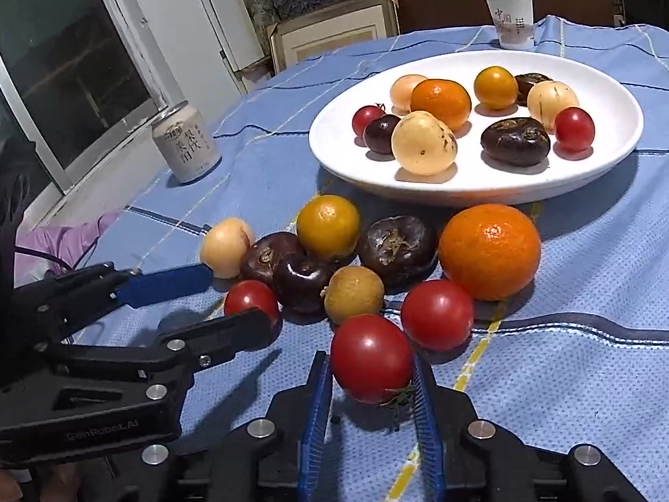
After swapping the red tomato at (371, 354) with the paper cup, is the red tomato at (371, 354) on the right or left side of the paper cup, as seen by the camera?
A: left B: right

B

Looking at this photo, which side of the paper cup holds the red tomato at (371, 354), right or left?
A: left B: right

A

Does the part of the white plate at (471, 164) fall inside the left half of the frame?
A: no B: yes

A

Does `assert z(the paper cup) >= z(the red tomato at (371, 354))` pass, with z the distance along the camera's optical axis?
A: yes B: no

A

